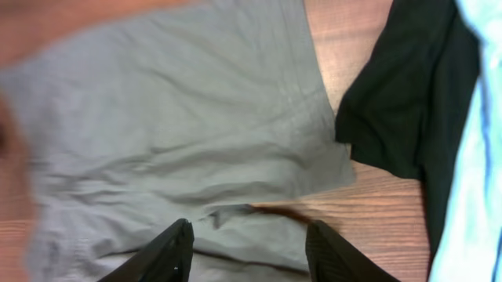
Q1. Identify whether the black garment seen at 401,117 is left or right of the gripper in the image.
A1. The answer is right.

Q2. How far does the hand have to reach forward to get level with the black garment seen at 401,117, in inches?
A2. 8.1 inches forward.

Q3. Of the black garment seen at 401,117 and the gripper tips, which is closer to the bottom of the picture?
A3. The gripper tips are closer to the bottom edge than the black garment seen at 401,117.

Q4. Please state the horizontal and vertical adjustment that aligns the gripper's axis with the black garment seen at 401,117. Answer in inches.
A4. Move the gripper 6.9 inches right and 1.0 inches down.

